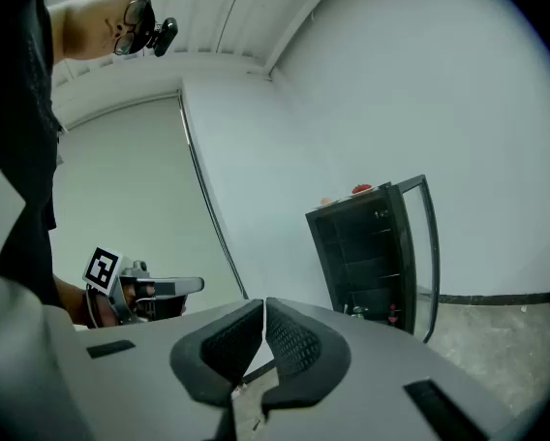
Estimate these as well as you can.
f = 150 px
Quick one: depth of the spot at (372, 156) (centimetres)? It's about 97.8 cm away.
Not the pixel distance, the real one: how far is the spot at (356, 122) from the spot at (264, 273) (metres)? roughly 1.345 m
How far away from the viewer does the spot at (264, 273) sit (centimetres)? I'd estimate 94.3 cm.
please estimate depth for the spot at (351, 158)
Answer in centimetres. About 111.5 cm from the camera.
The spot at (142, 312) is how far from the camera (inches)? About 5.8 in from the camera.
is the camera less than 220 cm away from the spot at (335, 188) Yep
